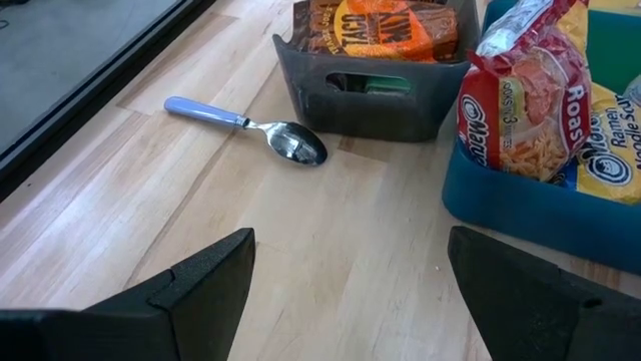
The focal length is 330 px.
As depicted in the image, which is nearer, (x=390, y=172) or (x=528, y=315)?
(x=528, y=315)

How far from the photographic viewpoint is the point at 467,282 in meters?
0.095

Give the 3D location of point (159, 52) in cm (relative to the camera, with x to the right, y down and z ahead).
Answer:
(-17.9, -14.3, 35.2)

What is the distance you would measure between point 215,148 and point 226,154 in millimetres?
12

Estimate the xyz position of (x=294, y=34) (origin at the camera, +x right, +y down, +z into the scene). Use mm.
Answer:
(-22, -115, 251)

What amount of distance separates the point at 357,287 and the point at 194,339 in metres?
0.149

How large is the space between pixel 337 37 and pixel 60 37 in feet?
7.963

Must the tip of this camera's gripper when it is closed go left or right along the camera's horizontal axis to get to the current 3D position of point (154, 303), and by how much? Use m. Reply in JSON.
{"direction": "left", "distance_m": 0.042}

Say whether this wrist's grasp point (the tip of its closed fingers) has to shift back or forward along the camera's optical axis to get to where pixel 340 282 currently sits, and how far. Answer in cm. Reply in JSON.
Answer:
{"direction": "forward", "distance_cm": 9.8}

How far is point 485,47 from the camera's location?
0.544 ft

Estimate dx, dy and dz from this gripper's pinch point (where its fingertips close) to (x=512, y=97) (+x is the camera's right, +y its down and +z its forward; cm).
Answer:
(7.5, -5.8, 3.5)

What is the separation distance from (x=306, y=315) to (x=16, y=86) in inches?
89.45

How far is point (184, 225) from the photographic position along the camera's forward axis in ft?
0.769

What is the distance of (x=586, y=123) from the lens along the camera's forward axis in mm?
171

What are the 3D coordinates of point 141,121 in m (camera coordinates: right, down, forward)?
(-0.166, -0.056, 0.295)

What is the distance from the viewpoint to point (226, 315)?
0.084 meters

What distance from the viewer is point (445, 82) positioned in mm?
209

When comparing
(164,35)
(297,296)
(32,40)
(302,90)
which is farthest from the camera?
(32,40)

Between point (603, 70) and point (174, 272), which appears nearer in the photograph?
point (174, 272)

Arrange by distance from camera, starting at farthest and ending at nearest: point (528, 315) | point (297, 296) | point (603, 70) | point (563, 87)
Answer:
point (603, 70) > point (297, 296) > point (563, 87) > point (528, 315)

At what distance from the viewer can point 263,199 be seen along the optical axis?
9.59 inches

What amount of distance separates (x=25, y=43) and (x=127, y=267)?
2.506 m

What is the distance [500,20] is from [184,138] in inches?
9.73

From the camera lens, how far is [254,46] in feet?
1.154

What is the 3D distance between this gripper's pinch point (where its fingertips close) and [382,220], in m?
0.125

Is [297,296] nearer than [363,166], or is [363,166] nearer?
[297,296]

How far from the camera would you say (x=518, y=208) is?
192mm
